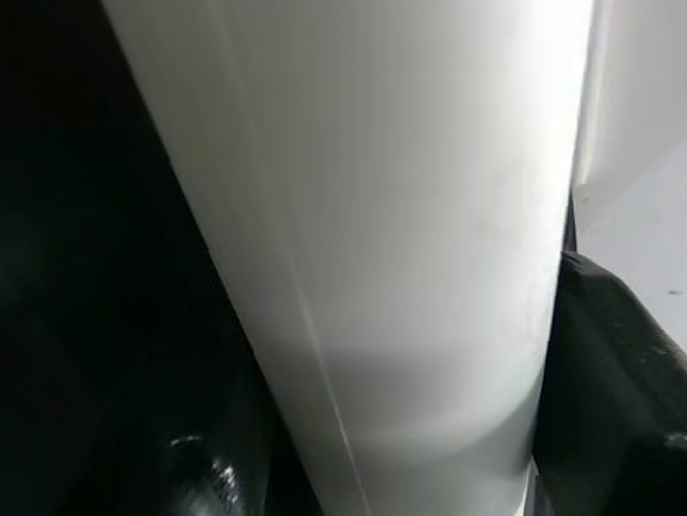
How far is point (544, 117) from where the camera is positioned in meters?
0.050

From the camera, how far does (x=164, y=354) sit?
0.064 metres

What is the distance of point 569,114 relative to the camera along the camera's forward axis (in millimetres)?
52

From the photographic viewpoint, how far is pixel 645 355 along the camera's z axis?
2.39 inches

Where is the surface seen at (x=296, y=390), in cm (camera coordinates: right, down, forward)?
(-0.5, 1.5, 6.5)

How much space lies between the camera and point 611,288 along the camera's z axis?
68 millimetres

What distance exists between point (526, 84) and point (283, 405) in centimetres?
4.5

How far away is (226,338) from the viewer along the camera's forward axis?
6.5 centimetres

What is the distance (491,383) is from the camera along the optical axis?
62 mm

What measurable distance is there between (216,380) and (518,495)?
0.049 meters

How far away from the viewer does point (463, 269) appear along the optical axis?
53 millimetres

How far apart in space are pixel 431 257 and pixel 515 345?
0.016 meters

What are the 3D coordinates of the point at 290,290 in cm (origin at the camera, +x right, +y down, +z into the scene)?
(-0.5, 0.3, 5.5)

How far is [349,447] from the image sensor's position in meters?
0.068

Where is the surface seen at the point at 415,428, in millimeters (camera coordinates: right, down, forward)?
(8, 19, 64)
